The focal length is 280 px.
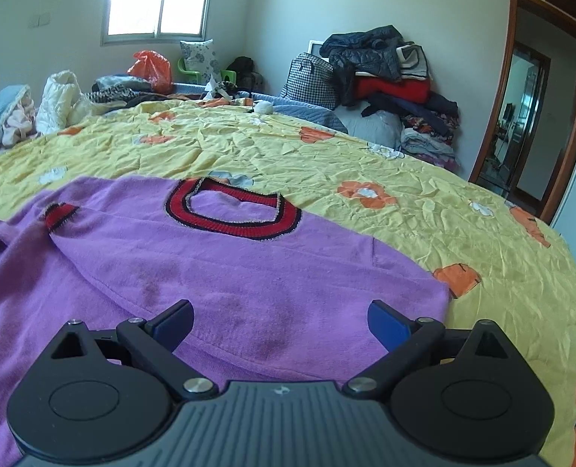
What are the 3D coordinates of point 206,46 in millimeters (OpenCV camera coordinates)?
(-790, -1841, 2220)

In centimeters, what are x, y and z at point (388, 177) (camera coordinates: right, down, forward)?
(20.3, -11.4, 53.2)

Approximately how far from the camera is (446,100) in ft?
5.79

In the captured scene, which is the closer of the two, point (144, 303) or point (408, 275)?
point (144, 303)

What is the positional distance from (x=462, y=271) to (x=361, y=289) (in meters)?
0.16

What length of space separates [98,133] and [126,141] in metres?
0.12

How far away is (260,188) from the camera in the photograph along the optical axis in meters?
0.40

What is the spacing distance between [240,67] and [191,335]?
315.9 centimetres

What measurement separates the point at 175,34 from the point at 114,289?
2857 millimetres

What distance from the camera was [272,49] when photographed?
8.562 ft

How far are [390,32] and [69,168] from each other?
7.917 feet

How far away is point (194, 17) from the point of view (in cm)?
208.8

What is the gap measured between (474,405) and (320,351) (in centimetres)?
15.3

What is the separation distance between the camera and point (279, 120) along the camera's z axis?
0.80m

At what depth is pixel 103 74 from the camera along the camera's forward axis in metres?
1.70

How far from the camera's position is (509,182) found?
2918mm

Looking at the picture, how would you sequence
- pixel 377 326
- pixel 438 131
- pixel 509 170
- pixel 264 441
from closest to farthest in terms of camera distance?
pixel 264 441
pixel 377 326
pixel 438 131
pixel 509 170

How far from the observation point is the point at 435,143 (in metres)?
1.78

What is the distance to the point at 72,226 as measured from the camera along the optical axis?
254 millimetres

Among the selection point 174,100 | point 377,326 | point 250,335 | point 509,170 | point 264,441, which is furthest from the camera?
point 509,170

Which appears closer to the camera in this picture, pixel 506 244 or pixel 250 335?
pixel 250 335

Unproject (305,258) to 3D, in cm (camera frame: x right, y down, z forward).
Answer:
(1.7, 2.5, 27.6)

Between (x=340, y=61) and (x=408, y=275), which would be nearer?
(x=408, y=275)
